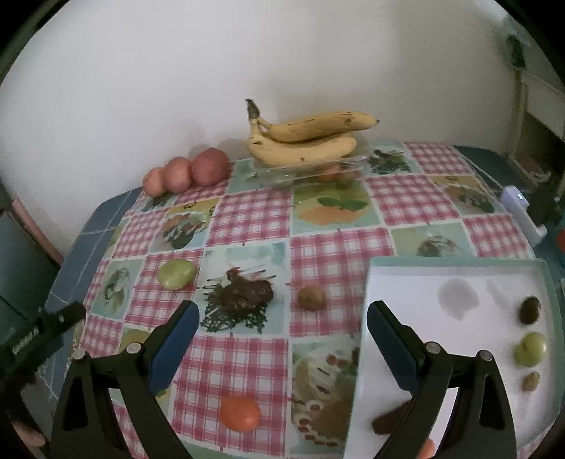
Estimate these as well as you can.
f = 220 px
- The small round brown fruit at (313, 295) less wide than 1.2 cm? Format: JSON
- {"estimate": false}
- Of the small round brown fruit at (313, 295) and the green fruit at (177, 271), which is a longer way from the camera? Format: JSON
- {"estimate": "green fruit"}
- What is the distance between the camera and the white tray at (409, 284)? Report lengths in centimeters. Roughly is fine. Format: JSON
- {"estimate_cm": 20}
